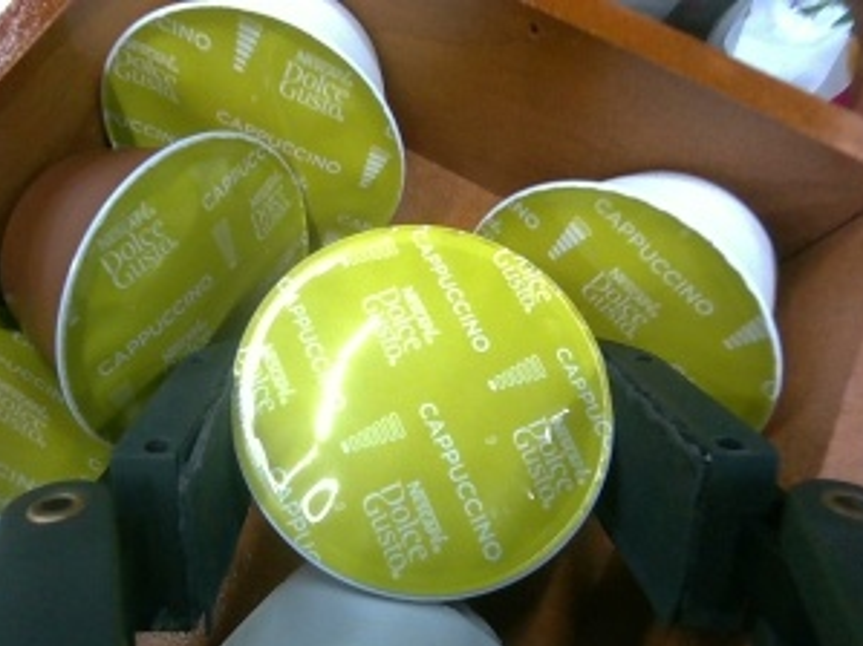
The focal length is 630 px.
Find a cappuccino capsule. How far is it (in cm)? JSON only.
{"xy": [422, 413], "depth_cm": 7.4}
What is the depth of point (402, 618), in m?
0.070
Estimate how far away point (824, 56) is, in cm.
11.3
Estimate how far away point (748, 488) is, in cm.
6.4
